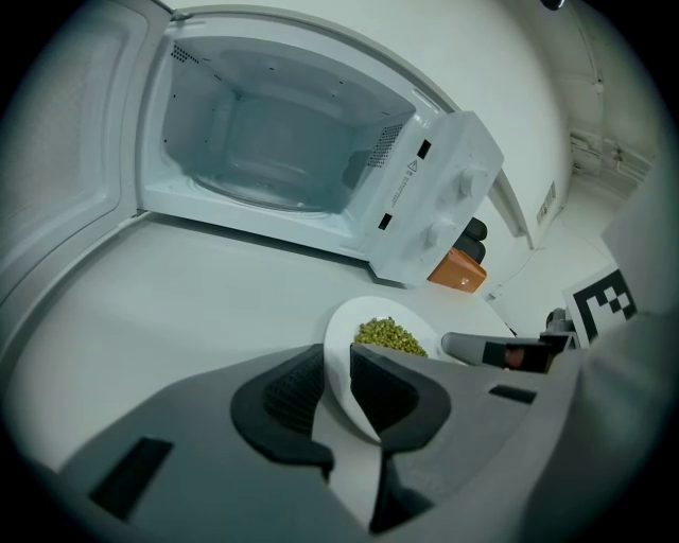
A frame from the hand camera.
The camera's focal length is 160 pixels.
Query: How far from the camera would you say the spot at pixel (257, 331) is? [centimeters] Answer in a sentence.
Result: The estimated depth of the spot at pixel (257, 331) from the camera is 11cm.
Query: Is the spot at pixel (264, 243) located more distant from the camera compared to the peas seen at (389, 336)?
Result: yes
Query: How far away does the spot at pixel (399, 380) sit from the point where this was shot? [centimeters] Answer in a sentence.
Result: From where the picture was taken, the spot at pixel (399, 380) is about 6cm away.
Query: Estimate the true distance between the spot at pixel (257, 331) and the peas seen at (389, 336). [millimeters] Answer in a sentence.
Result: Between the spot at pixel (257, 331) and the peas seen at (389, 336), the distance is 119mm.
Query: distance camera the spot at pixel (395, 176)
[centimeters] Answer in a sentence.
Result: Seen from the camera, the spot at pixel (395, 176) lies at a depth of 17cm.
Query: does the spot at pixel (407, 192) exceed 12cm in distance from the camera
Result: yes
